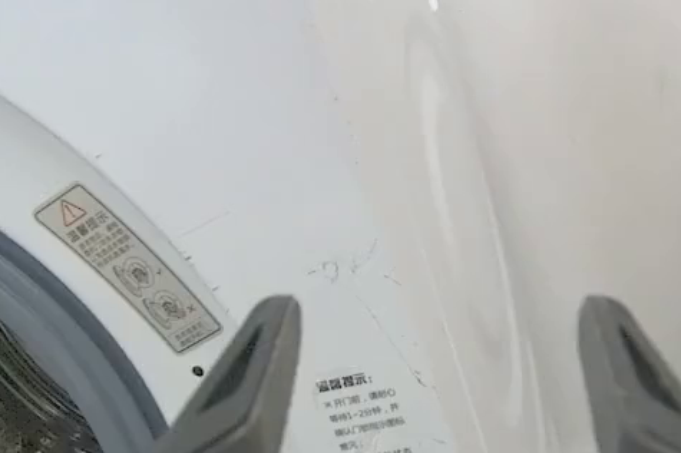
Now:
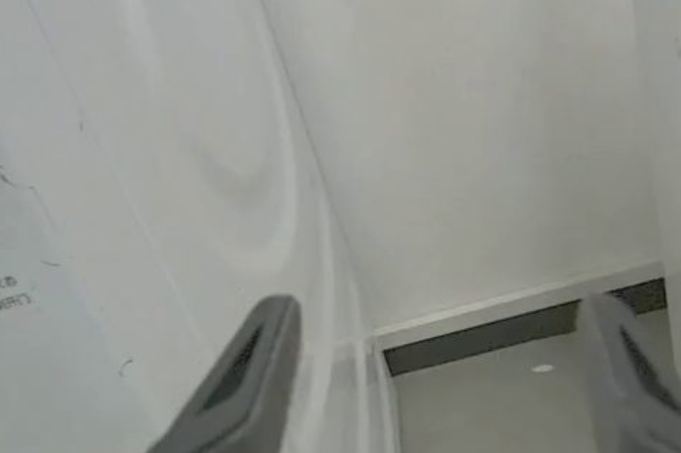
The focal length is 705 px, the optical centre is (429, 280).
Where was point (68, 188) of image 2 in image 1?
[445, 382]
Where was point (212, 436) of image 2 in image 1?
on the gripper
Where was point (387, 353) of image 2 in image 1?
out of view
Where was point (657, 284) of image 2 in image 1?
out of view
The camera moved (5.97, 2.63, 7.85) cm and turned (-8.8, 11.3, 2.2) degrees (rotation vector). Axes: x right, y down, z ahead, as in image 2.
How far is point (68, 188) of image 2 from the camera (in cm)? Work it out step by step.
Same point in image 1: (445, 382)
Lens distortion: small
Corrected for the turn = (445, 382) rotated by (8.8, -11.3, -2.2) degrees = (307, 275)
Disparity in x = 307 - 68 = 239 px
Pixels from centre = 307 - 429 = -122 px
Depth = (focal length × move right - pixels from centre × move ahead) / disparity = (705 × 5.97 - (-122) × 7.85) / 239 = (4208.85 - (-957.7)) / 239 = 5166.55 / 239 = 21.6 cm
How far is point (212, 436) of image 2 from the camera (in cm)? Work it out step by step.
Same point in image 1: it moves with the camera, so can't triangulate
Estimated depth ≈ 8.1 cm
